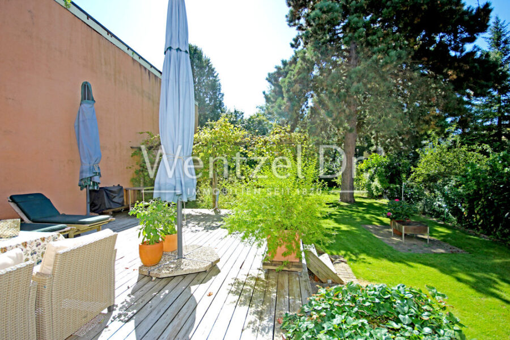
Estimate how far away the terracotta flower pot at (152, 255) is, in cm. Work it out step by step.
Opposite edges: (149, 244), (149, 266)
Real size ≈ 26.7 cm
Apparent size = 266 - 244 = 22 px
Focal length ≈ 250 px
Depth = focal length · real size / apparent size = 250 · 26.7 / 22 = 303.4 cm
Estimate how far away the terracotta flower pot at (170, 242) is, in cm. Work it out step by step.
Opposite edges: (169, 234), (169, 252)
Real size ≈ 24.5 cm
Apparent size = 252 - 234 = 18 px
Depth = focal length · real size / apparent size = 250 · 24.5 / 18 = 340.3 cm
